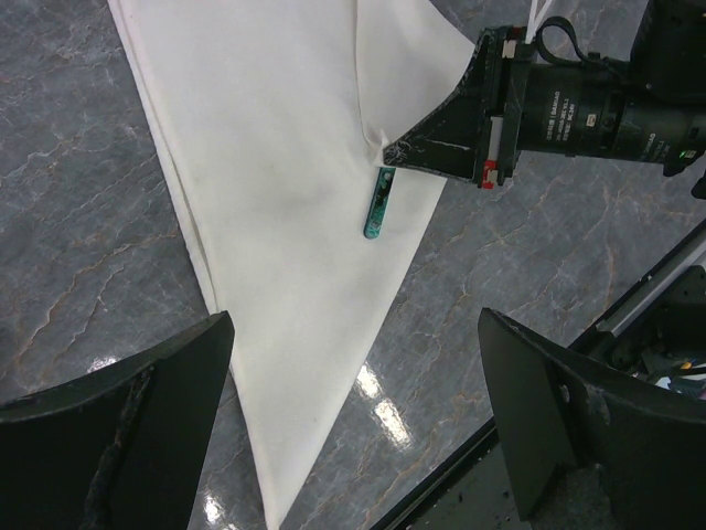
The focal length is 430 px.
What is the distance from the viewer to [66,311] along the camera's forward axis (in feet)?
0.962

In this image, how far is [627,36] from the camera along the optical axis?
1.752ft

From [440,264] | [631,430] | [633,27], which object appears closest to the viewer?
[631,430]

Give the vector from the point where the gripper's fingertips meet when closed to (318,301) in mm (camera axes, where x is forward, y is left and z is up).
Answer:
(208, 32, -11)

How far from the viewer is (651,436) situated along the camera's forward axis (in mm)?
61

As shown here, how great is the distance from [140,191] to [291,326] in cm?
15.2

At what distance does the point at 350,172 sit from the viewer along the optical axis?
37.6 cm

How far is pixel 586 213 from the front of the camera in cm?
48.3

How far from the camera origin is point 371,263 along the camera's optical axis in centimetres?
37.6

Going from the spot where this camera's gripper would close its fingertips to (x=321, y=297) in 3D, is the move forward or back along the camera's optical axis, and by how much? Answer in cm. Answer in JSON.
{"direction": "forward", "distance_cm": 20.9}

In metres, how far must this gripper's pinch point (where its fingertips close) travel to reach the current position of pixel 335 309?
0.214

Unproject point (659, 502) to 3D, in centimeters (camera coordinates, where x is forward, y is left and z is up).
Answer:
(6.3, -4.4, -3.5)

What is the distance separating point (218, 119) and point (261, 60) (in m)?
0.065

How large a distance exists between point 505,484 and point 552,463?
374mm

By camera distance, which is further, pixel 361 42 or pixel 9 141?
pixel 361 42

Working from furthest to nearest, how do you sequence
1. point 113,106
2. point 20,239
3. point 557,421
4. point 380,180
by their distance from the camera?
point 380,180 > point 113,106 > point 20,239 > point 557,421

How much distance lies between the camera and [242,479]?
1.073ft

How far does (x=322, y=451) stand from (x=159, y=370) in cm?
28.7

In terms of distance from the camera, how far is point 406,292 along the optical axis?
39.1 cm

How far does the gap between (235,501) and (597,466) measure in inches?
12.48

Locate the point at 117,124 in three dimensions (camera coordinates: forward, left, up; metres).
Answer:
(0.313, 0.177, 0.104)

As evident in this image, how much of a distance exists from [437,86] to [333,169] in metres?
0.140

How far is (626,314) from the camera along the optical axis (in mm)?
488

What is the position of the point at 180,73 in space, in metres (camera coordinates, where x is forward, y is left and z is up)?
(0.330, 0.137, 0.148)

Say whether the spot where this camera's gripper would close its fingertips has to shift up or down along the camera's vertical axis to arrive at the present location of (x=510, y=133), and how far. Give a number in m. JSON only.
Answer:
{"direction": "up", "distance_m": 0.104}

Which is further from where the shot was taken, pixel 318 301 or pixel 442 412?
pixel 442 412

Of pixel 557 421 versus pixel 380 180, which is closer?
pixel 557 421
